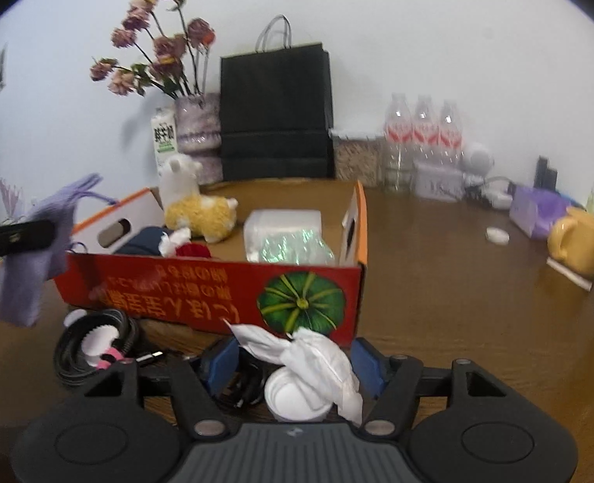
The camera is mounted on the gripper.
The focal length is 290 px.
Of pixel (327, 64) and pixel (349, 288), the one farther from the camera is pixel (327, 64).
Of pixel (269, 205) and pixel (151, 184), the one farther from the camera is pixel (151, 184).
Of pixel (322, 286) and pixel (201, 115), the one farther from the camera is pixel (201, 115).
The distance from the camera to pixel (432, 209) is 0.49 m.
